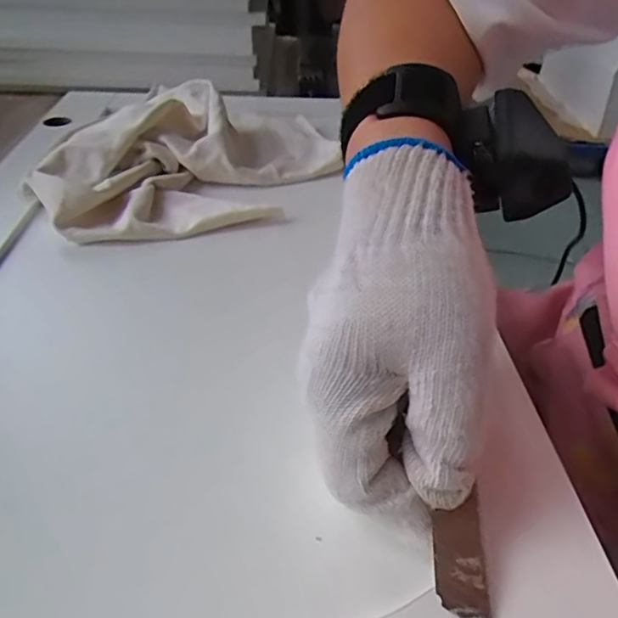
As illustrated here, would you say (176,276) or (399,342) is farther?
(176,276)

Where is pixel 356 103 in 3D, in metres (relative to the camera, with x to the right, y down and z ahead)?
(0.021, -0.091, 0.257)

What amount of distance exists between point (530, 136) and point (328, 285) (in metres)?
0.11

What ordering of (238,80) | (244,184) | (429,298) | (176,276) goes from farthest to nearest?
(238,80) → (244,184) → (176,276) → (429,298)

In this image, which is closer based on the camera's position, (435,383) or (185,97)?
(435,383)

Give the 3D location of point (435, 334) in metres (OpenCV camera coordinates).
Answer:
(0.040, 0.008, 0.187)

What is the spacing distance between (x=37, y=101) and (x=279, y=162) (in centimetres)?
33.0

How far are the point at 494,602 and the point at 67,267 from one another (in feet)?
0.97

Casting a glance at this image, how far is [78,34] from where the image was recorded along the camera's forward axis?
0.59 metres

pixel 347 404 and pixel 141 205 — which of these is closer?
pixel 347 404

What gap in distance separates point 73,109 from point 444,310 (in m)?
0.52

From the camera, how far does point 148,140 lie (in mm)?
434

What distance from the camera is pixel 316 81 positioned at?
1.61 m

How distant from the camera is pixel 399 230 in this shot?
0.20m

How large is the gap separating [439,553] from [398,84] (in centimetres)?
18.3

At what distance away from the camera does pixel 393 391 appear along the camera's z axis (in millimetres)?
197

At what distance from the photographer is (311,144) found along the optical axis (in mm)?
503

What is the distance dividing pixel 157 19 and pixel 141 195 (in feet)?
0.95

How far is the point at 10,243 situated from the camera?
36.2 cm

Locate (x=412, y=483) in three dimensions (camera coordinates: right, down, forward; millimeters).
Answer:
(36, 60, 202)

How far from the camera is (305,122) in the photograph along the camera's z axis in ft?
1.77

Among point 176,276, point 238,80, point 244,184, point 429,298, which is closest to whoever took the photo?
point 429,298

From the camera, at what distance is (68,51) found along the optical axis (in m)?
0.59
